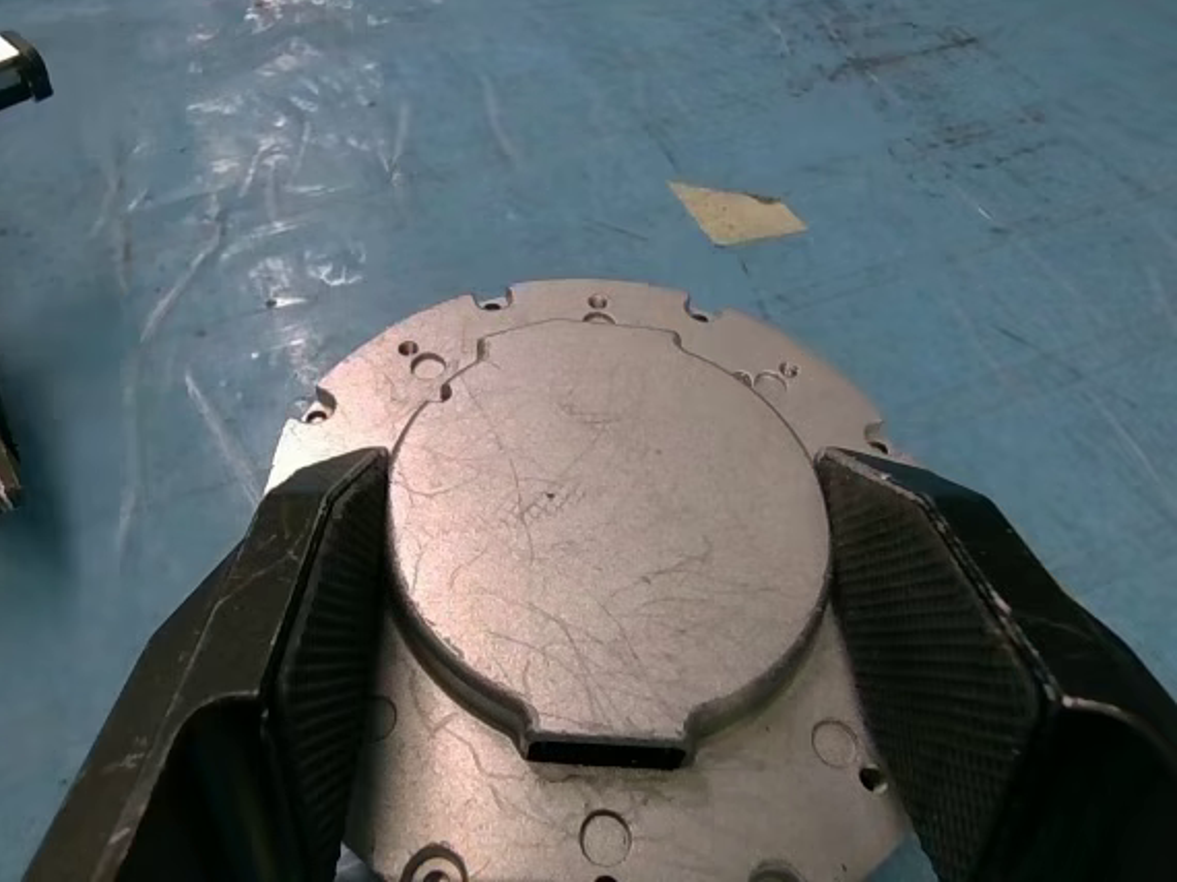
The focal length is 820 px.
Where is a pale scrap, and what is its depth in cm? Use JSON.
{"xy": [732, 211], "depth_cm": 22.2}
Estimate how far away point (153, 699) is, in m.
0.061
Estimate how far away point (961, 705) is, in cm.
7.0
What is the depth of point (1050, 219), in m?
0.215
